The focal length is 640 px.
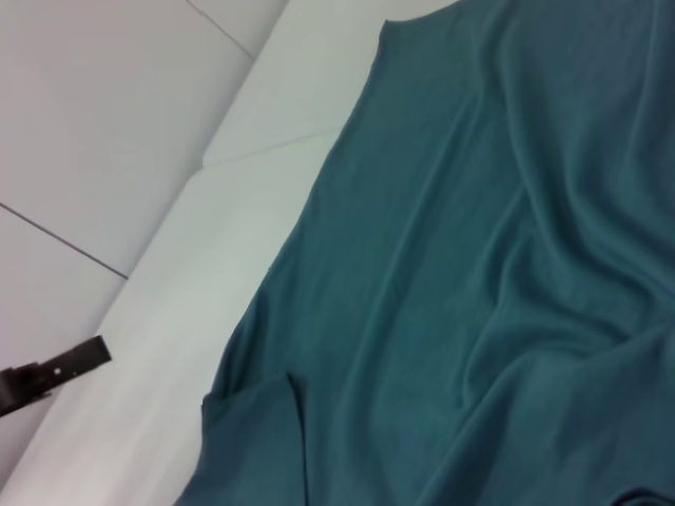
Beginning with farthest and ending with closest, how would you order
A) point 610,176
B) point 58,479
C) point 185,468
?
point 58,479
point 185,468
point 610,176

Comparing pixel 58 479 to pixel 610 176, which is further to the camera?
pixel 58 479

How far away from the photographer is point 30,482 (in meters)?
0.720

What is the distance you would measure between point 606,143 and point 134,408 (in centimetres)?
49.0

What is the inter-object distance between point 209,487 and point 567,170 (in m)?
0.314

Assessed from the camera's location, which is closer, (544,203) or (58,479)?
(544,203)

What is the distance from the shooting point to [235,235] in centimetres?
68.5

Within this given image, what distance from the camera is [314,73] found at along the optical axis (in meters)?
0.776

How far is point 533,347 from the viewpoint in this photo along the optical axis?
0.320 meters

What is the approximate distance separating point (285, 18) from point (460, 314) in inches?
29.64

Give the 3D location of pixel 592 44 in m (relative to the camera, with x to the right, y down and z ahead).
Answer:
(0.165, -0.141, 0.429)

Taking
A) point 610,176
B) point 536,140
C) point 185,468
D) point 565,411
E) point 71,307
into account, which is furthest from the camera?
point 71,307

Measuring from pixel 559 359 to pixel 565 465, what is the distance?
0.160ft

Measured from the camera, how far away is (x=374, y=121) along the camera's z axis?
0.590 meters

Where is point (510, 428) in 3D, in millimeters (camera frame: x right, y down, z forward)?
(79, 81, 303)

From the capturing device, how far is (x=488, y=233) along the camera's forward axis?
1.296 feet

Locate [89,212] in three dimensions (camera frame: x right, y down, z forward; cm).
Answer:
(-33.5, -5.8, 84.7)

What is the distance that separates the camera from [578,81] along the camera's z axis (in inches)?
16.47

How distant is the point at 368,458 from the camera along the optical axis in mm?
363

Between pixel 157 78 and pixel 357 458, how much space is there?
0.706m

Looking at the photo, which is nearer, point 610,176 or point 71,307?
point 610,176

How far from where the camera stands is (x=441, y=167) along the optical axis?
0.472 metres

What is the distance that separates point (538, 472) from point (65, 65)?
2.567ft
